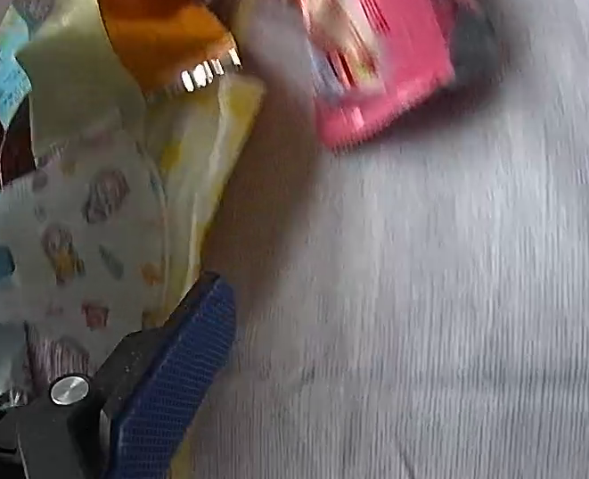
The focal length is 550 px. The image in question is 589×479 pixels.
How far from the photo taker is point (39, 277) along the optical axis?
0.756 feet

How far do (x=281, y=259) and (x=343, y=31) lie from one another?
94 mm

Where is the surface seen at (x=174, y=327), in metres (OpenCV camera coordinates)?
(-0.023, 0.017, 0.102)

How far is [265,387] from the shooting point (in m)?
0.217

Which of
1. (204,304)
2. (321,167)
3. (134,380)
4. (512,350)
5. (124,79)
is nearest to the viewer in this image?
(134,380)

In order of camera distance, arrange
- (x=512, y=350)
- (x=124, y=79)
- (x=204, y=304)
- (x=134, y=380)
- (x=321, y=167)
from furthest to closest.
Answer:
1. (x=321, y=167)
2. (x=124, y=79)
3. (x=512, y=350)
4. (x=204, y=304)
5. (x=134, y=380)

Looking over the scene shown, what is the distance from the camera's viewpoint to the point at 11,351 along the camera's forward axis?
27.2cm

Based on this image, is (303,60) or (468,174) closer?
(468,174)

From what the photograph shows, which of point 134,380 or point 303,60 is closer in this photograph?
point 134,380

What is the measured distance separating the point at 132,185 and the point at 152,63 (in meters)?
0.050

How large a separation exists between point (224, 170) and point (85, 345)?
10.4cm

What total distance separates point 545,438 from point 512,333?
0.138 ft

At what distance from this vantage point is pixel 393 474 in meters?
0.192

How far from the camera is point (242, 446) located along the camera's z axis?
0.713ft

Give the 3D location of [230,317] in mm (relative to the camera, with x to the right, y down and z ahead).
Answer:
(-15, 18, 122)

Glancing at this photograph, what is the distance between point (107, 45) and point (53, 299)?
4.37 inches

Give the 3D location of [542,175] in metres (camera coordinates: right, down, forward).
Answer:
(0.092, -0.023, 0.189)

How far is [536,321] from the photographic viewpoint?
0.181 metres

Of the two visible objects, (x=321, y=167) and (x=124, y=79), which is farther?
(x=321, y=167)

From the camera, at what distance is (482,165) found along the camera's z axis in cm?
20.0

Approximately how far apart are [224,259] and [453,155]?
0.345ft

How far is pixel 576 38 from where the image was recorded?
0.634 feet

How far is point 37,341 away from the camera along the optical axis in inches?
10.87
